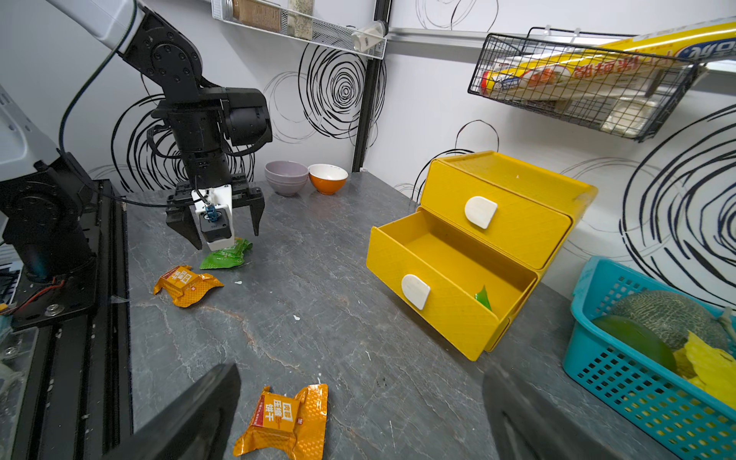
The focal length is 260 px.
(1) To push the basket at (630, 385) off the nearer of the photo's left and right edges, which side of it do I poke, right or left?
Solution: Left
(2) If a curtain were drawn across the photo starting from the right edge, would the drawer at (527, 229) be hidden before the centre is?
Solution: Yes
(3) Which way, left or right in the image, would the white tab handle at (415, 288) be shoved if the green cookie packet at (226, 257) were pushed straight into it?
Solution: Right
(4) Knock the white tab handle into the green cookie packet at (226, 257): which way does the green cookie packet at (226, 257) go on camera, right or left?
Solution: Left
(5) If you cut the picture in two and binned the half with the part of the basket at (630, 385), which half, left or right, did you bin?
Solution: Right
